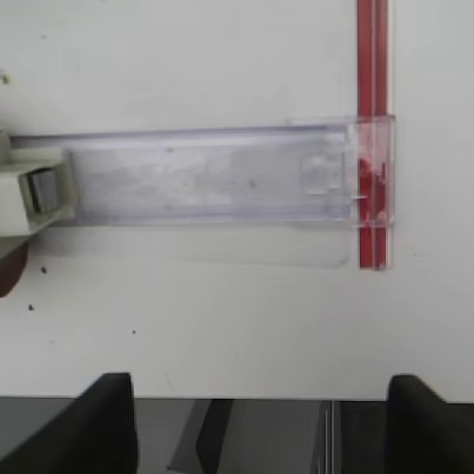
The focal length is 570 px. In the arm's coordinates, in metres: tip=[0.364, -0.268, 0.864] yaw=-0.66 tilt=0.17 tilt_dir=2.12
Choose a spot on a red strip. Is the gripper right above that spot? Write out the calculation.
Red strip: pixel (374, 207)
Spot straight below the gripper: (302, 263)
Gap right in the image ≈ 0.026 m
Gap up in the image ≈ 0.022 m
Image right, in the arm's axes = (cos(yaw), sin(yaw)) = (cos(-0.66), sin(-0.66)) = (0.790, -0.613)
Image up, in the arm's axes = (-sin(yaw), cos(yaw)) = (0.613, 0.790)
Move = gap right * image right + gap up * image up = 0.026 * (0.790, -0.613) + 0.022 * (0.613, 0.790) = (0.034, 0.001) m
New position = tip + move = (0.364, -0.268) + (0.034, 0.001) = (0.398, -0.267) m
Length of the move = sqrt(0.034^2 + 0.001^2) = 0.034 m
Lined up (within 0.02 m)? 0.034 >= 0.02, so no
